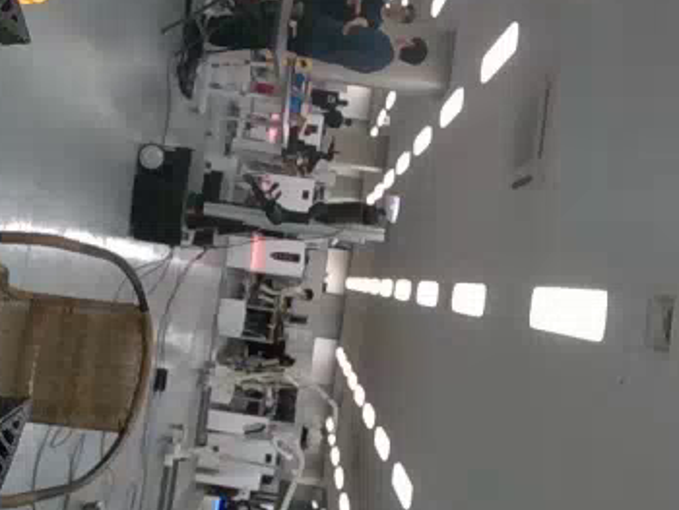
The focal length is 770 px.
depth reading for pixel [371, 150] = 980 cm
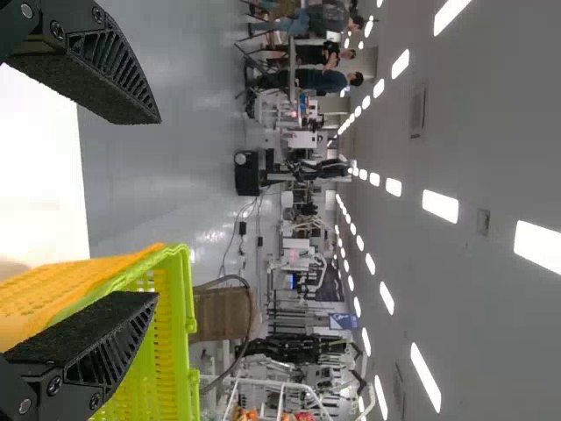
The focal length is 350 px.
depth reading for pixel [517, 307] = 278 cm
